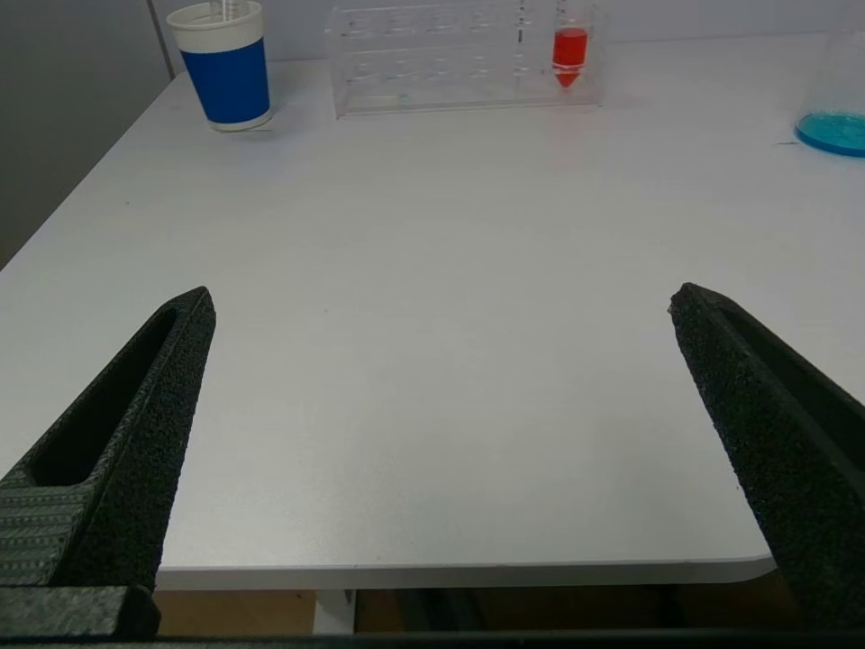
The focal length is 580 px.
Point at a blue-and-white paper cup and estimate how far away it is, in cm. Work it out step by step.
Pixel: (219, 39)
Edge pixels: (188, 70), (265, 61)
Size in pixels = √((265 - 188)² + (70 - 61)²) = 78 px
Physical size ≈ 6.5 cm
Depth = focal length × physical size / size in pixels = 580 × 6.5 / 78 = 48.3 cm
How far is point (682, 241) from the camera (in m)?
0.368
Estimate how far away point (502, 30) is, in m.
0.631
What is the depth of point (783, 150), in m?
0.446
